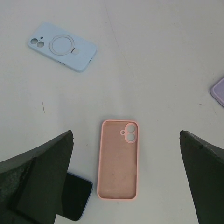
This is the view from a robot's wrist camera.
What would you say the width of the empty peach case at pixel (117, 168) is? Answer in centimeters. About 7.5 centimeters.
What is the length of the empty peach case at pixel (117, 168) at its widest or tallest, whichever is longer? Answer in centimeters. Estimated 15.1 centimeters.
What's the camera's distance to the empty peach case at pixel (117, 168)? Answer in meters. That's 0.353 meters.
